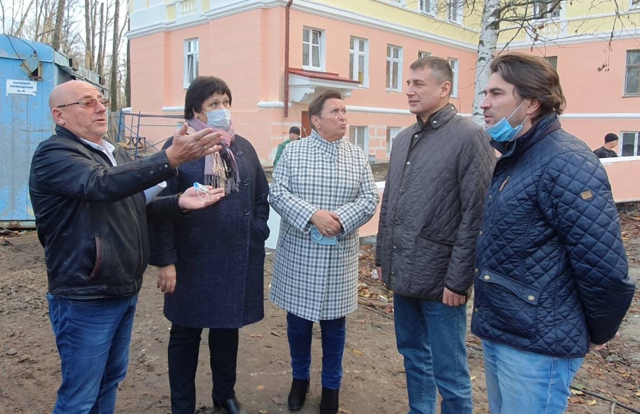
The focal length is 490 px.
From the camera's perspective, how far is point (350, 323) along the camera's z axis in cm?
471

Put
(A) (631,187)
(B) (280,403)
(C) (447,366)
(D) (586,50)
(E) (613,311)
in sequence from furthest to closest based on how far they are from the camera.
(D) (586,50)
(A) (631,187)
(B) (280,403)
(C) (447,366)
(E) (613,311)

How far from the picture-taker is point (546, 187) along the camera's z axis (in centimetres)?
186

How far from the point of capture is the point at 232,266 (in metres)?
2.94

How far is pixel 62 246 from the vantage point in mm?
2221

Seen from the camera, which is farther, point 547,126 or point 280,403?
point 280,403

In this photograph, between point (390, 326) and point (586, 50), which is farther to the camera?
point (586, 50)

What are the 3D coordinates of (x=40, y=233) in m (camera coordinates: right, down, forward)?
(-1.30, 0.12, 2.30)

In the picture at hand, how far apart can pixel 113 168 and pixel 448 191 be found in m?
1.64

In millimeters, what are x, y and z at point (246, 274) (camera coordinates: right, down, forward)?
(-447, 407, 2982)

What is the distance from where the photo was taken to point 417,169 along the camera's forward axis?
268 cm

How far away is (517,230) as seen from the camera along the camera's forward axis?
1.94 meters

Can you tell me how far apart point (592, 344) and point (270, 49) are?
15.2 metres

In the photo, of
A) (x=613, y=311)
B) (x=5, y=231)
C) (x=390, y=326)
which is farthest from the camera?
(x=5, y=231)

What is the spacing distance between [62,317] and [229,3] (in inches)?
627

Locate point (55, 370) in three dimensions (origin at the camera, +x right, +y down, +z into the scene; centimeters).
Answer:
(-194, 120, 362)

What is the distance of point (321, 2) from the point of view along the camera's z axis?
16.2 metres

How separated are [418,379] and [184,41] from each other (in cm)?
1843

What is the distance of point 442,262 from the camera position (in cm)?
259

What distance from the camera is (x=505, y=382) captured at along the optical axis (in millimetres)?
2021

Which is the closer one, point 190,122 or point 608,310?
point 608,310

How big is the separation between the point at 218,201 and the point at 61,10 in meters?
15.4

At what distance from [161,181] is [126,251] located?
0.43 metres
